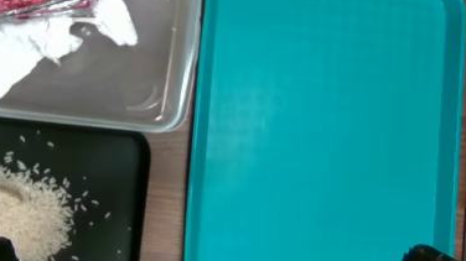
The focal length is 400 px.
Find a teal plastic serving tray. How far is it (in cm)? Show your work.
Pixel: (330, 81)
Edge pixels: (193, 137), (457, 153)
Size in pixels = √((457 − 193)² + (153 − 137)²) = 264 px
True size ≈ 30.2 cm
Distance = focal length × true size ÷ size in pixels = 400 × 30.2 ÷ 264 = 45.8 cm
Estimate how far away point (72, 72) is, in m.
0.404
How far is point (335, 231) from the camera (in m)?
0.445
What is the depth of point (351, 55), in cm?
45.4
